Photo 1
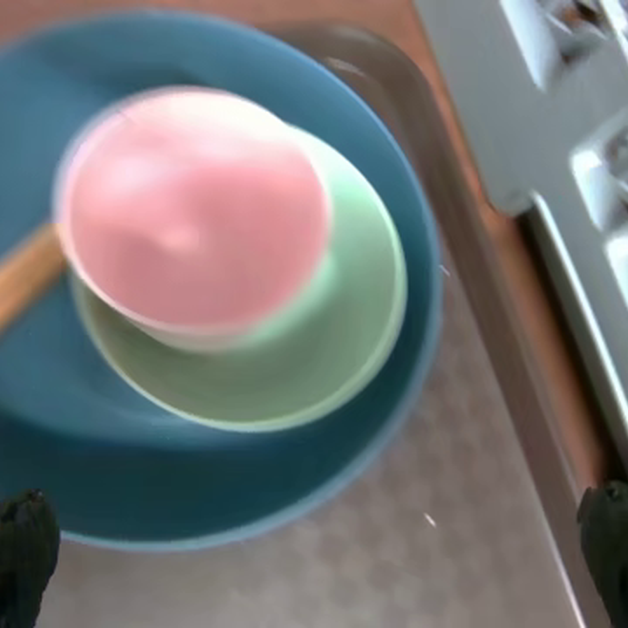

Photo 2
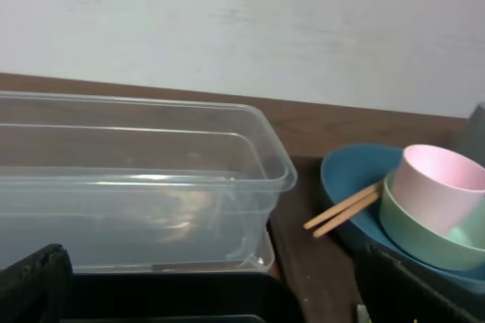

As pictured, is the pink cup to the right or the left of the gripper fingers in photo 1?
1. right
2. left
2.
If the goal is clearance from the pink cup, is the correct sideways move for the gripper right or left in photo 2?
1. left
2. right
1.
